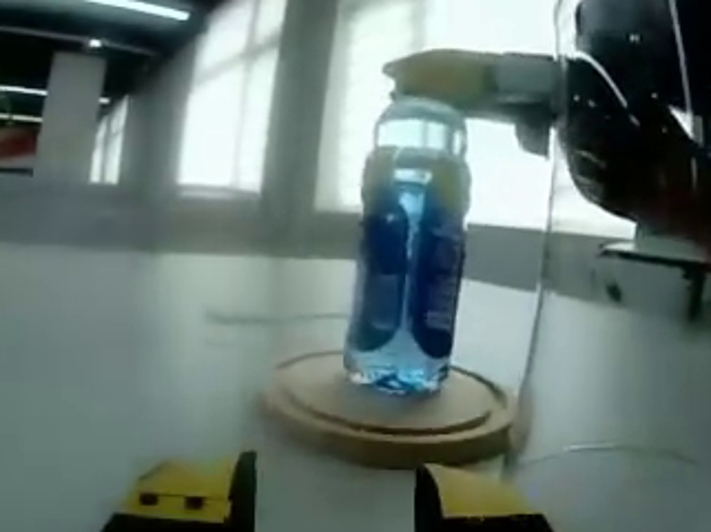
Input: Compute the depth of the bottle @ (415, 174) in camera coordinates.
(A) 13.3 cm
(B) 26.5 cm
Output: (B)
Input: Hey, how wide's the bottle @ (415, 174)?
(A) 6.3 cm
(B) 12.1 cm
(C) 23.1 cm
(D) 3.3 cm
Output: (A)
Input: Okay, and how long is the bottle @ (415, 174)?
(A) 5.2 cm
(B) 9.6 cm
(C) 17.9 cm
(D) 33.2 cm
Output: (C)
